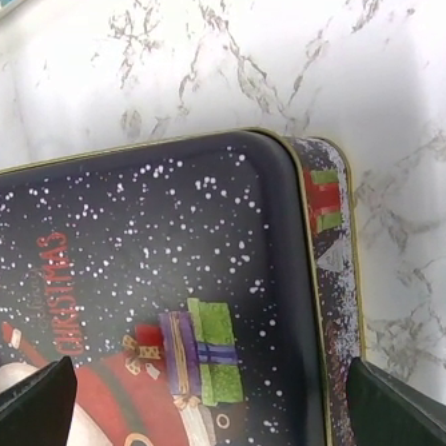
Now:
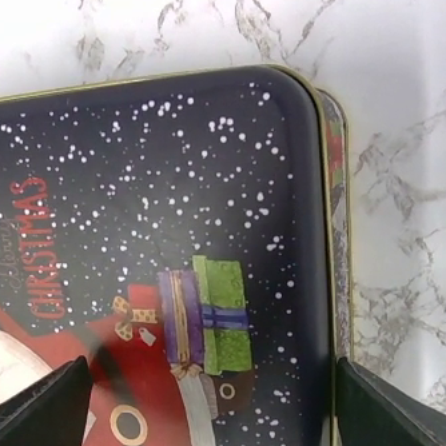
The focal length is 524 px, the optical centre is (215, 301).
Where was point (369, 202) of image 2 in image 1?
[366, 237]
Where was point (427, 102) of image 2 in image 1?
[410, 137]
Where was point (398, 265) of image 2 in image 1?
[399, 296]
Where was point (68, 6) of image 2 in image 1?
[113, 87]
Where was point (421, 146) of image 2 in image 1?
[409, 179]
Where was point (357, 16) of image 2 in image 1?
[339, 66]
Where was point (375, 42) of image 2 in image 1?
[357, 87]
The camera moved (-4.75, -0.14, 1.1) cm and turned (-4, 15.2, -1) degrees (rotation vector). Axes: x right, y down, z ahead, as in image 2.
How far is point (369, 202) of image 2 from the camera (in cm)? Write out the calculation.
Match in image 1: (366, 237)
Lens distortion: small
Corrected for the turn = (366, 237) rotated by (4, -15.2, 1) degrees = (225, 204)
Disparity in x = 225 - 369 = -144 px
Pixels from centre = 225 - 215 = 10 px
Depth = (focal length · move right - pixels from centre · move ahead) / disparity = (524 · (-4.75) - 10 · 1.1) / (-144) = (-2489 - 11) / (-144) = -2500 / (-144) = 17.4 cm
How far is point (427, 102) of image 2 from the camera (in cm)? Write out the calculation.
Match in image 1: (410, 137)
Lens distortion: small
Corrected for the turn = (410, 137) rotated by (4, -15.2, 1) degrees = (268, 109)
Disparity in x = 268 - 427 = -159 px
Pixels from centre = 268 - 215 = 53 px
Depth = (focal length · move right - pixels from centre · move ahead) / disparity = (524 · (-4.75) - 53 · 1.1) / (-159) = (-2489 - 58.3) / (-159) = -2547.3 / (-159) = 16.0 cm
